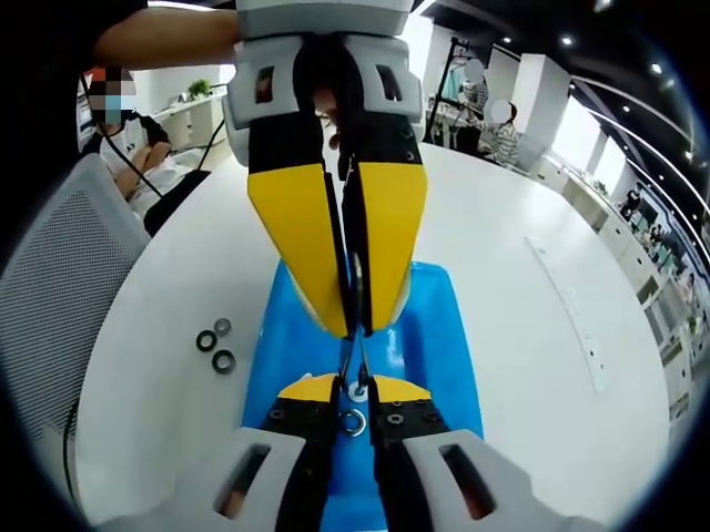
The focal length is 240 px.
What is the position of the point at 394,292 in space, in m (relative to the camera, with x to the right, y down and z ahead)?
(0.010, 0.006, 0.062)

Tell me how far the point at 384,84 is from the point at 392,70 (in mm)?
13

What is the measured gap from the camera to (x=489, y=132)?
1.616 m

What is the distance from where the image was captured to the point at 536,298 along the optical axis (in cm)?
23.9

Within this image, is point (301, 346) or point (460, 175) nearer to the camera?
point (301, 346)

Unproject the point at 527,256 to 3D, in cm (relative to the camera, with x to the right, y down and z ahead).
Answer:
(27.0, -2.2, 30.0)

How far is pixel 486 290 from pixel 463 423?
17.0 cm

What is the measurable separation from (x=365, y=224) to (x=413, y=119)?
0.046 m

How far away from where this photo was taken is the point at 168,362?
13.1 centimetres

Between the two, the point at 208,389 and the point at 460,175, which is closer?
the point at 208,389

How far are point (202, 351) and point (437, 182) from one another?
45.7 cm

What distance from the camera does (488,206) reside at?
0.391 meters

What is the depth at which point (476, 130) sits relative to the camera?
1.703 metres

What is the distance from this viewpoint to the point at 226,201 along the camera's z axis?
0.940 feet

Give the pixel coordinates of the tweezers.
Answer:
[364,358]

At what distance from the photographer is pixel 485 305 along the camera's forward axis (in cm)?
22.1

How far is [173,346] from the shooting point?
0.142 meters

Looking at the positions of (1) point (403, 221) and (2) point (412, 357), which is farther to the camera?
(2) point (412, 357)
